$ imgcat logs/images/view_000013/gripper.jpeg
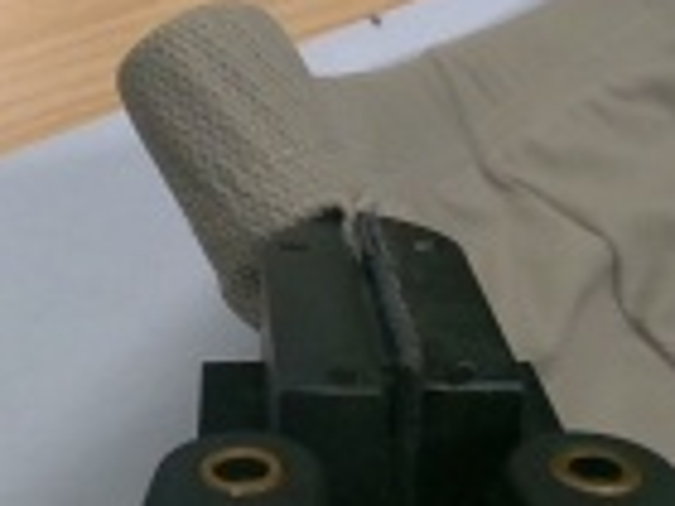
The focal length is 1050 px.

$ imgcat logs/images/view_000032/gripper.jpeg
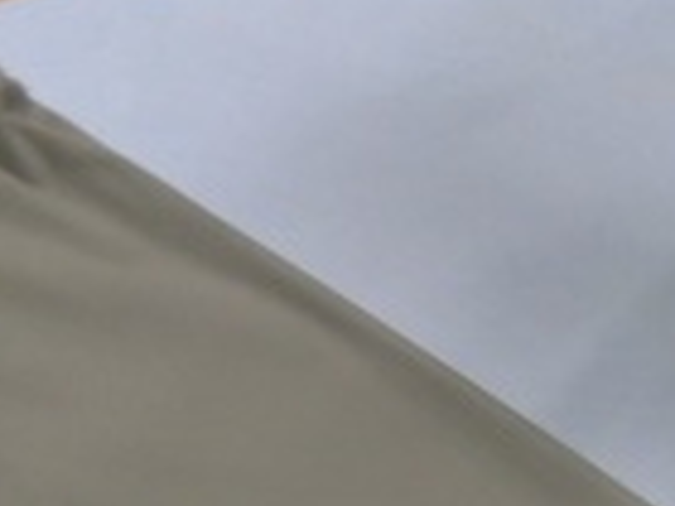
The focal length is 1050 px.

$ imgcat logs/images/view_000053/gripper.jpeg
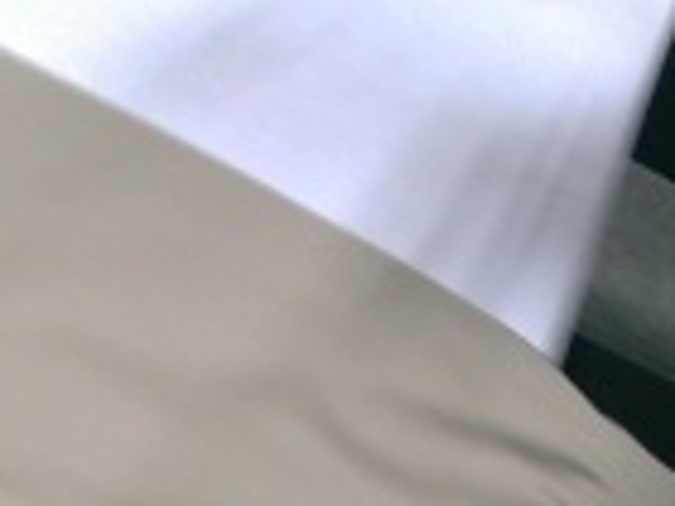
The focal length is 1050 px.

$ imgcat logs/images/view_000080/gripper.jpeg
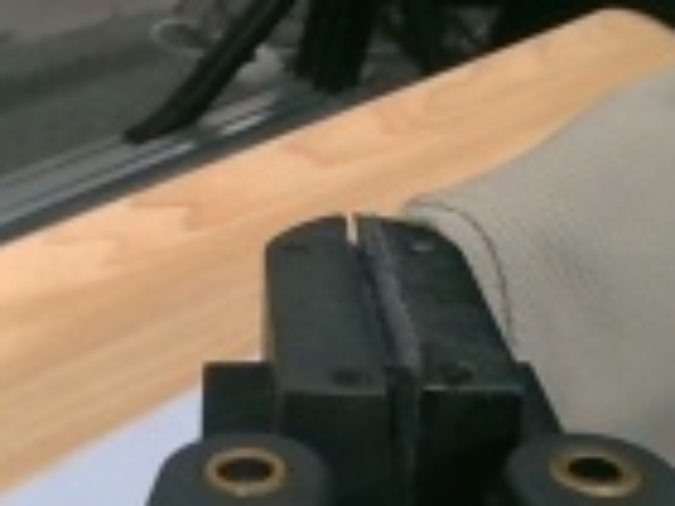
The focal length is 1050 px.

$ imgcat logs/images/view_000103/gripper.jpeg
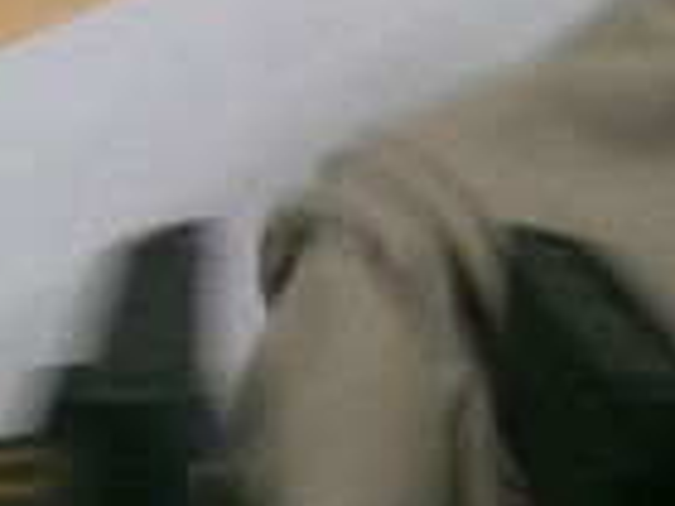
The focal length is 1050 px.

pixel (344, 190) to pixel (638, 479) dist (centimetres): 5.5
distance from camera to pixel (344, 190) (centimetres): 12.4
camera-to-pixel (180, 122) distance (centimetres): 29.2
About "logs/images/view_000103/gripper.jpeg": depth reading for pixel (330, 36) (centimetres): 33.4
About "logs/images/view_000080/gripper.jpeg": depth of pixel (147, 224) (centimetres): 40.1
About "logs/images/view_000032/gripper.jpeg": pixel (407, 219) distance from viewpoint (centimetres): 32.2
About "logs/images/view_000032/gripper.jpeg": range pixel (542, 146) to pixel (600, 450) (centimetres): 13.7
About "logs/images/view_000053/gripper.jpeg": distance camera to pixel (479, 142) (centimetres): 33.6
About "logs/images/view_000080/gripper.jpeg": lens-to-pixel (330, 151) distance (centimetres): 46.1
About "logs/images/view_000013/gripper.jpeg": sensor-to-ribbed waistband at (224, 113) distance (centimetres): 13.3
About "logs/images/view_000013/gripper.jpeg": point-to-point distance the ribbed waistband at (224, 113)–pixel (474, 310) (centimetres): 5.1
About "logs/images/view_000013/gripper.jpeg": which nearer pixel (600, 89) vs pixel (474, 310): pixel (474, 310)
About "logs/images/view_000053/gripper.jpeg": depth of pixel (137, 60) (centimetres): 31.0
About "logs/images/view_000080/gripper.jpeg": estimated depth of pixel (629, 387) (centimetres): 15.4
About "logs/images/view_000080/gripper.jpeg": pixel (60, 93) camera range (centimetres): 158.8
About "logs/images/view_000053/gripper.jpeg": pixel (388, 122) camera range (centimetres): 32.7
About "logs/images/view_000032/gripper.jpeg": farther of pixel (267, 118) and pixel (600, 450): pixel (267, 118)
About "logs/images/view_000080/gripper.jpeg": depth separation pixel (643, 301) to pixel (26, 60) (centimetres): 147.5
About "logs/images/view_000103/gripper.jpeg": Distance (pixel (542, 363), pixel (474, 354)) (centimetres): 1.6
